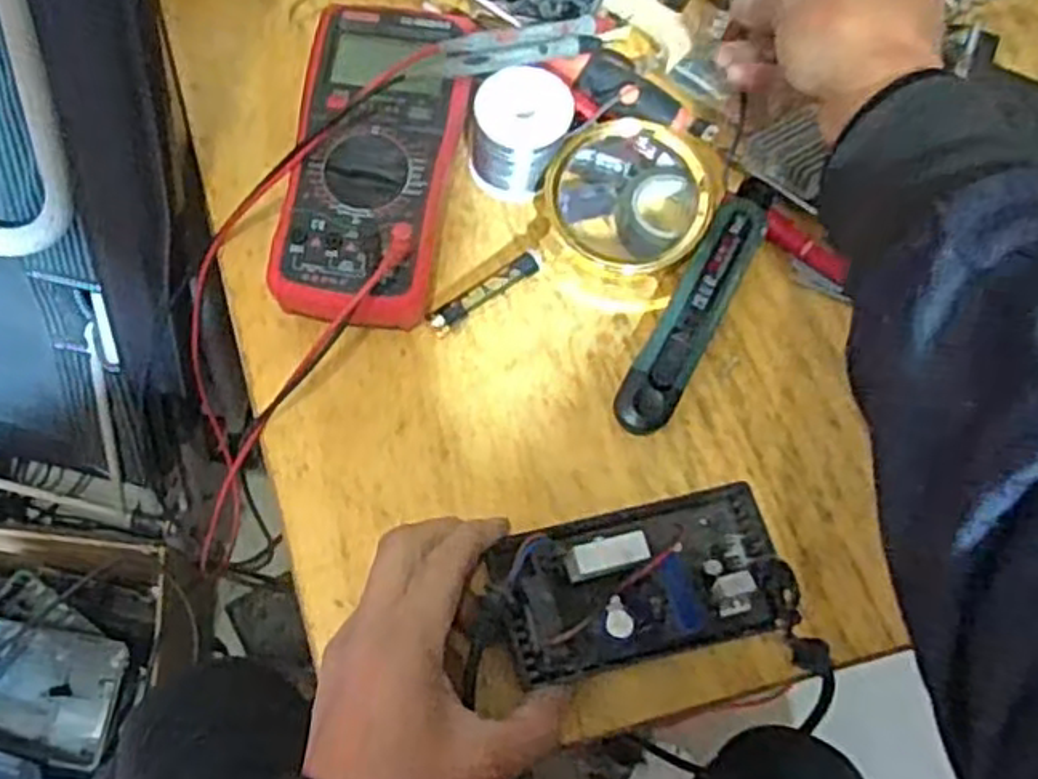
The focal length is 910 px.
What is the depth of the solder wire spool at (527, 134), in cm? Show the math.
Edge pixels: (521, 66), (521, 203)
Actual size parallel to the image plane ≈ 7.8 cm
Apparent size = 203 − 66 = 137 px
Distance from the camera = focal length × actual size ÷ apparent size = 910 × 7.8 ÷ 137 = 51.8 cm
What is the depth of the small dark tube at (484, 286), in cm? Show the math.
Edge pixels: (430, 326), (537, 256)
Actual size parallel to the image plane ≈ 7.0 cm
Apparent size = √((537 − 430)² + (326 − 256)²) = 128 px
Distance from the camera = focal length × actual size ÷ apparent size = 910 × 7.0 ÷ 128 = 49.8 cm
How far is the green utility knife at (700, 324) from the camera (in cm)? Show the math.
Edge pixels: (760, 184), (628, 433)
Actual size parallel to the image plane ≈ 15.3 cm
Apparent size = √((760 − 628)² + (433 − 184)²) = 282 px
Distance from the camera = focal length × actual size ÷ apparent size = 910 × 15.3 ÷ 282 = 49.4 cm
